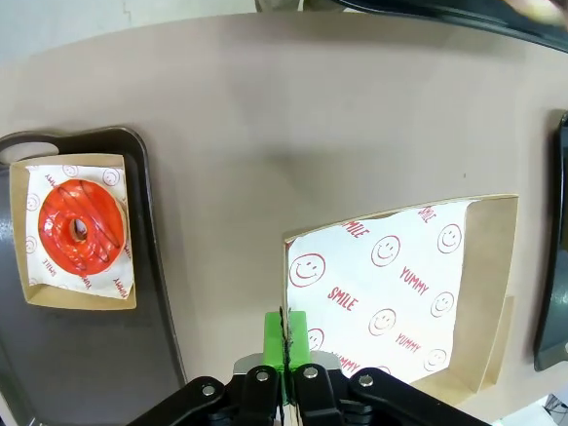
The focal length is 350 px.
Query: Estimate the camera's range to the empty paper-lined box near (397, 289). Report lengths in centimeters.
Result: 18.1cm.
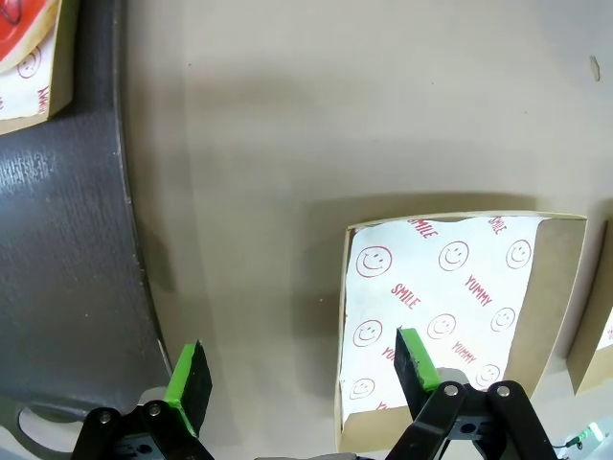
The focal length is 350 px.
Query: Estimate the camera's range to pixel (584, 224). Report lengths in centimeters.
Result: 13.9cm.
